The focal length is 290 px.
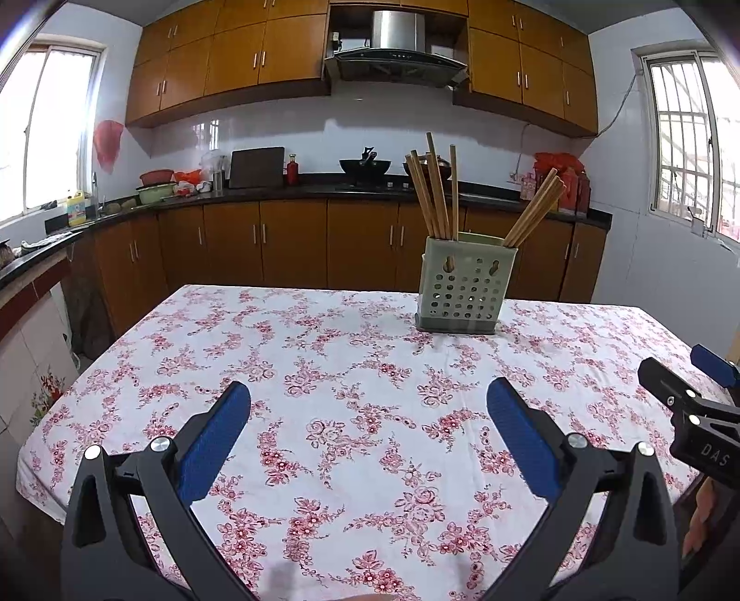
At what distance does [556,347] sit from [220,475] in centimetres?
48.4

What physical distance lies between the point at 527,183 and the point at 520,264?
0.768 m

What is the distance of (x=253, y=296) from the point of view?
502 mm

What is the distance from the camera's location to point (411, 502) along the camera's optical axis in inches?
7.11

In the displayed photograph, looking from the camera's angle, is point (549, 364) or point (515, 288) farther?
point (515, 288)

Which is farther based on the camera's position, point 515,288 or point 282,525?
point 515,288

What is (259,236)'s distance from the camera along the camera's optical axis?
150.4 cm

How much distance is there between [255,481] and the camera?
18.5 cm

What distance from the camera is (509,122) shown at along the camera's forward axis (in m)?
1.711

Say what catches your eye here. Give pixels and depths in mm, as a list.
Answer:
- pale green perforated utensil holder (466, 289): 397 mm
- black counter (283, 193): 1426 mm

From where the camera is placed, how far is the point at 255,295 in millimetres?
506

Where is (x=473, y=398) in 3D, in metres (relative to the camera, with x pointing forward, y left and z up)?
(0.293, -0.117, -0.111)

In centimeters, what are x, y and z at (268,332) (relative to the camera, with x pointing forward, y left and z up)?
(40.1, 14.9, -4.7)

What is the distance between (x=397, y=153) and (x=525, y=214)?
5.820 feet

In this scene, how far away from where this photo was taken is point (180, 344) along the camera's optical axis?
0.342 metres

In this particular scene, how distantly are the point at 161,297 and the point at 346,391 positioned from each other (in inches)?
72.98

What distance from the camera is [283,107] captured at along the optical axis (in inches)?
66.20

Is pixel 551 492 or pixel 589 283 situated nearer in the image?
pixel 551 492
